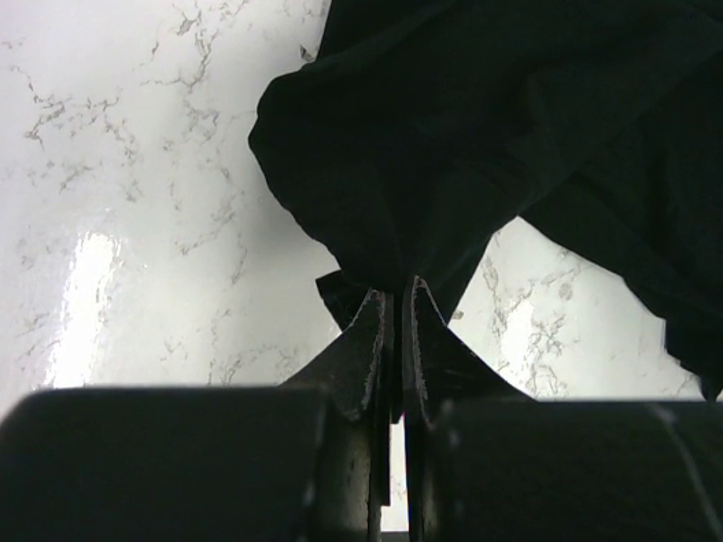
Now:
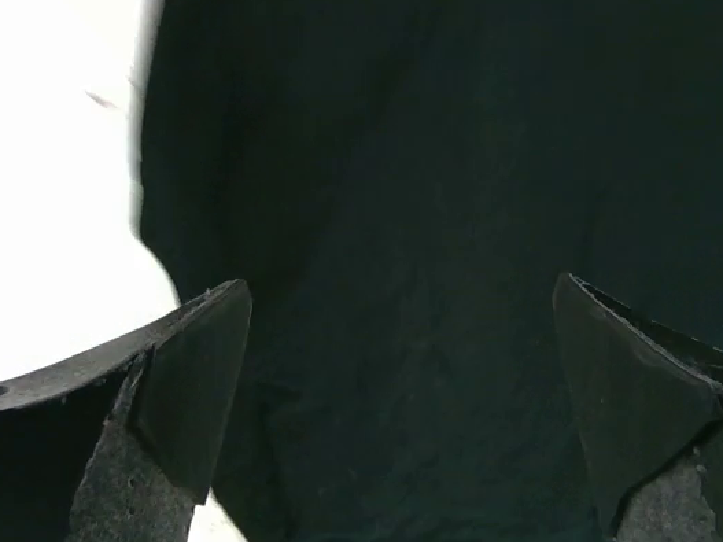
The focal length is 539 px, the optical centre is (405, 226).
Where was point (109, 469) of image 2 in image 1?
on the gripper
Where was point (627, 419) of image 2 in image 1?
on the gripper
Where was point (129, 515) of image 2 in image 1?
on the gripper
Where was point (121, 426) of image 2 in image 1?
on the gripper
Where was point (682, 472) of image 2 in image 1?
on the gripper
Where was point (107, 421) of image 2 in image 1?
on the gripper
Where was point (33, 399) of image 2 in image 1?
on the gripper
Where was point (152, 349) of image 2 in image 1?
on the gripper
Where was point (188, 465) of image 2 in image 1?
on the gripper
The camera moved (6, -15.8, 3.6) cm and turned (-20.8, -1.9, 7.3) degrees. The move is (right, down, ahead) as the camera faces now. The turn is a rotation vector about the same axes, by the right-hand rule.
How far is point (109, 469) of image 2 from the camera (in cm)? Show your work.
In image 1: it moves with the camera, so can't triangulate
Depth by eye ≈ 7.9 cm
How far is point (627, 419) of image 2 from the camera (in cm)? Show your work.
In image 1: it moves with the camera, so can't triangulate
Depth by eye ≈ 10.0 cm
